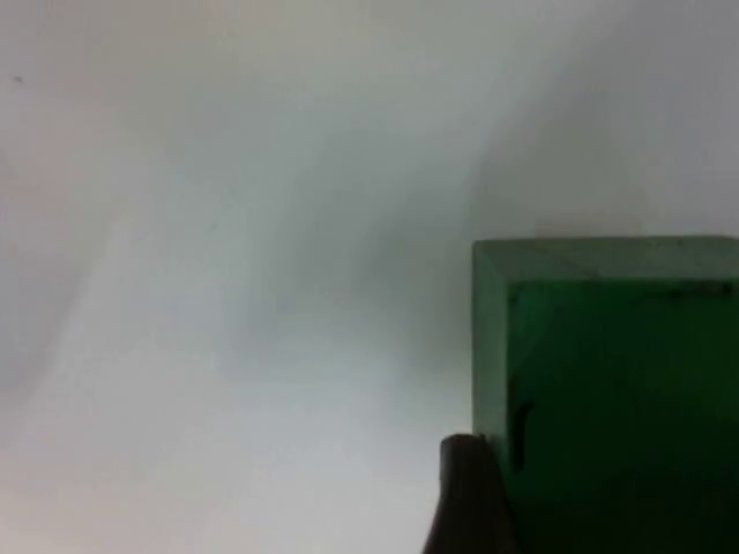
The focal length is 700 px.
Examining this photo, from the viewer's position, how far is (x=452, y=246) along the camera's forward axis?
152mm

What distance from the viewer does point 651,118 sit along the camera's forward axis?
0.472ft

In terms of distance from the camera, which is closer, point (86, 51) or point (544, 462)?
point (544, 462)

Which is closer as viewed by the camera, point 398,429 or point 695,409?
point 695,409

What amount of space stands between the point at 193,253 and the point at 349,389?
4.6cm

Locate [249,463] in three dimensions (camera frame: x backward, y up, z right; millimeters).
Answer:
(-166, -39, -28)

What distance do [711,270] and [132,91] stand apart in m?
0.12

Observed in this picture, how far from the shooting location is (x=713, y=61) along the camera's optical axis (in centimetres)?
14.1

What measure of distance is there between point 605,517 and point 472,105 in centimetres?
8.5

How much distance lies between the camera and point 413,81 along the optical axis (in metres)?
0.14

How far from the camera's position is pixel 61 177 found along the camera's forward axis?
15.3cm

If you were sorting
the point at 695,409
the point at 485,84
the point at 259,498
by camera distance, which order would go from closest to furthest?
the point at 695,409 < the point at 485,84 < the point at 259,498

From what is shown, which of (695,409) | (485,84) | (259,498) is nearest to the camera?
(695,409)

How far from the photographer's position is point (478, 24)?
14.2cm

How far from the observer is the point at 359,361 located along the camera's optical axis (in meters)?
0.16

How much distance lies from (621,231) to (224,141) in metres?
0.09

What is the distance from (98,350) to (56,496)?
3.9cm

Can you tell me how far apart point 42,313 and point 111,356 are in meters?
0.02

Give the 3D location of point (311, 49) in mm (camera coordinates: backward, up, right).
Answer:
(-144, 51, -12)

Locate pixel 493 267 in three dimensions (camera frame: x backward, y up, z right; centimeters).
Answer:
(-11.3, 0.5, 2.0)

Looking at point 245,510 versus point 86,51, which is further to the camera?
point 245,510

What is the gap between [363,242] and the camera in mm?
153

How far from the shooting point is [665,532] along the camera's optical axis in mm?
100
